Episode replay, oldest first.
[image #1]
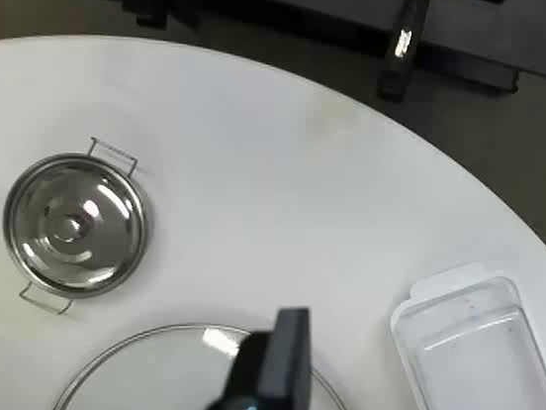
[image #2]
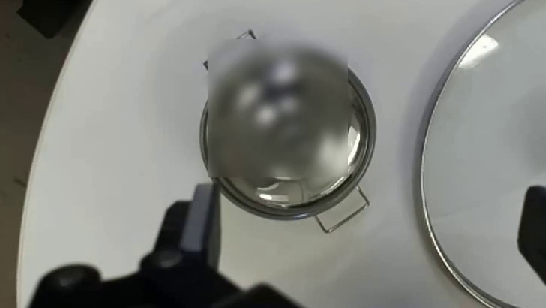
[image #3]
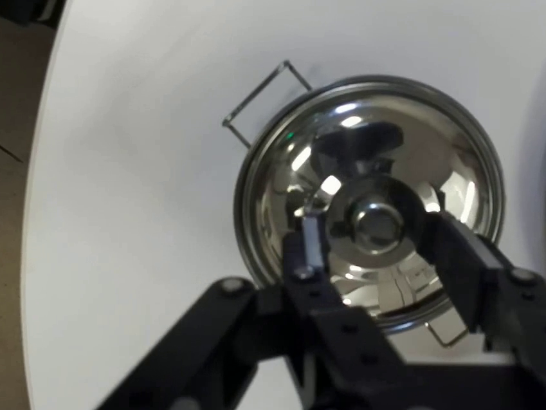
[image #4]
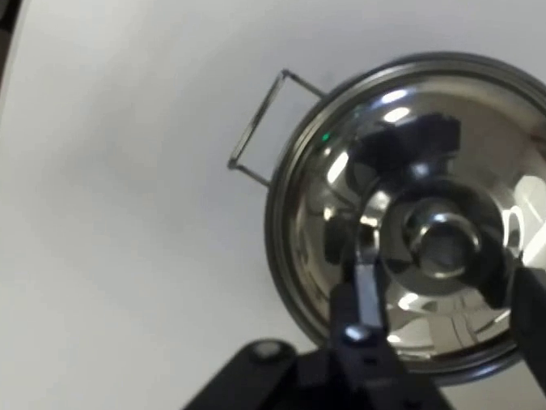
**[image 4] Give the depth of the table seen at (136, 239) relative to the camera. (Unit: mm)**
222

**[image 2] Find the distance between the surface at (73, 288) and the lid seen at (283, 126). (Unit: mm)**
202

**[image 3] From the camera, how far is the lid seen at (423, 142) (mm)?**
176

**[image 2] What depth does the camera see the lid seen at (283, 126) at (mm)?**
295

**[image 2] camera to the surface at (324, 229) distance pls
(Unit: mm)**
368

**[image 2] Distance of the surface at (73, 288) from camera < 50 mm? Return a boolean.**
false

